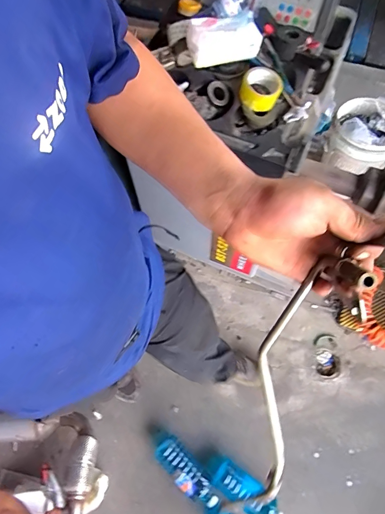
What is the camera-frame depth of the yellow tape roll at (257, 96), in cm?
80.3
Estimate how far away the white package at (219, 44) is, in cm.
77.8
